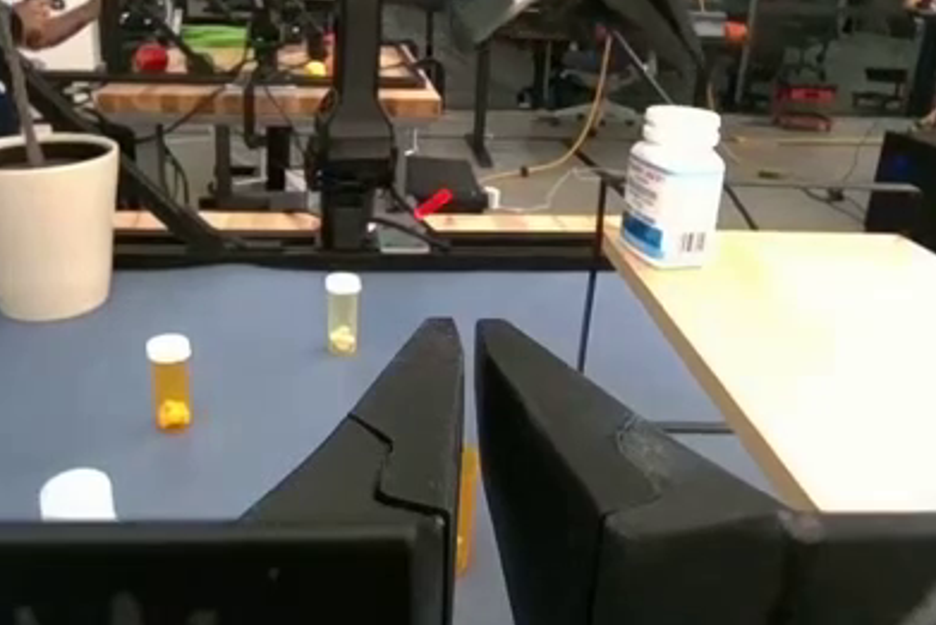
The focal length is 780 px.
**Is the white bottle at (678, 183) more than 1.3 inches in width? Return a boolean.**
True

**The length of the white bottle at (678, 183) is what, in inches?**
3.4

